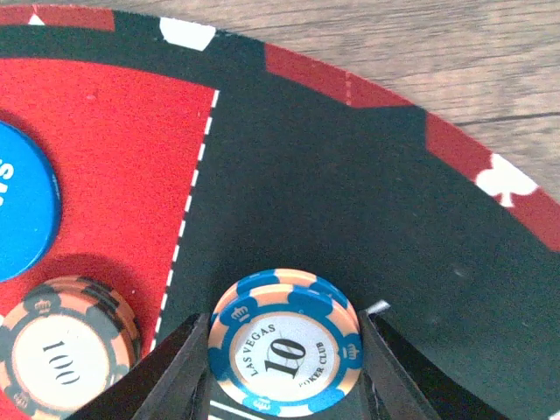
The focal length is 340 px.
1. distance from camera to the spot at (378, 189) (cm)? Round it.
approximately 9 cm
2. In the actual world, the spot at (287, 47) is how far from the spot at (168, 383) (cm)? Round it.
approximately 8 cm
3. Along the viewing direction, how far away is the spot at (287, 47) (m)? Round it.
approximately 0.09 m
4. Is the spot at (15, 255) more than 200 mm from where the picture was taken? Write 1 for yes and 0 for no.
0
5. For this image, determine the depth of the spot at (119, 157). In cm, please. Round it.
approximately 10 cm
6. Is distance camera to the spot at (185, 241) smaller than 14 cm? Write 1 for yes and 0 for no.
1
